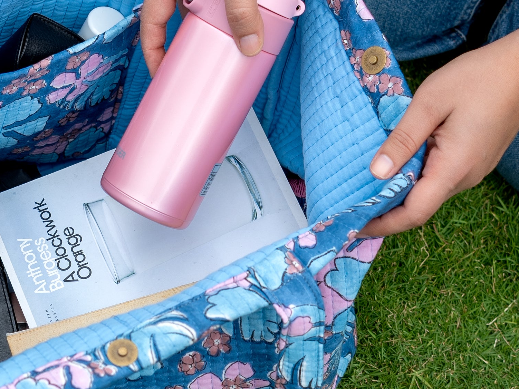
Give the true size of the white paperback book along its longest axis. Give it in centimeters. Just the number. 19.6
